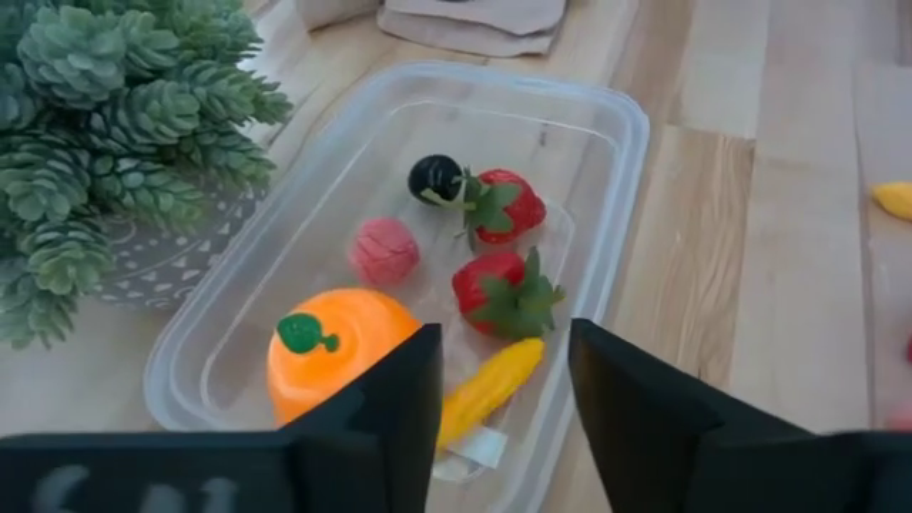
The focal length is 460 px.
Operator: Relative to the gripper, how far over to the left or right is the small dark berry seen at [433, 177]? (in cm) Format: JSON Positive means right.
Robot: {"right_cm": -2.3}
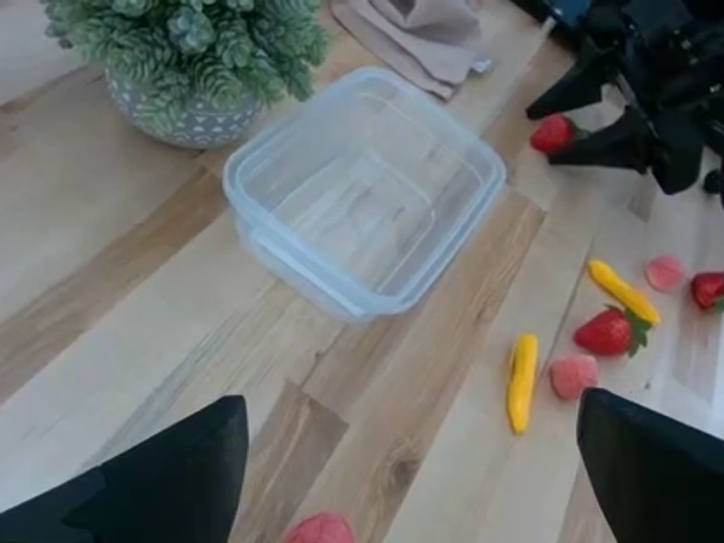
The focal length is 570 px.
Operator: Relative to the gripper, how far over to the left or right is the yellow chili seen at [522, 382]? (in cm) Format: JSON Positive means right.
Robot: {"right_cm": 8.9}
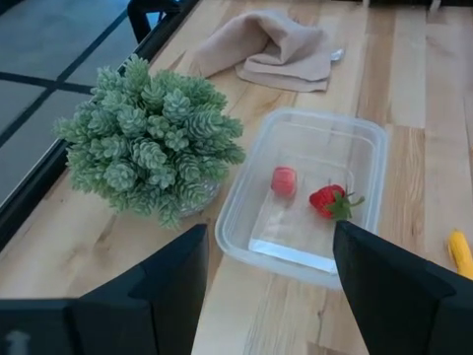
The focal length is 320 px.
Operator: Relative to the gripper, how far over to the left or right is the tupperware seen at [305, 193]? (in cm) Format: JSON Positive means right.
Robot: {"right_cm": 5.8}
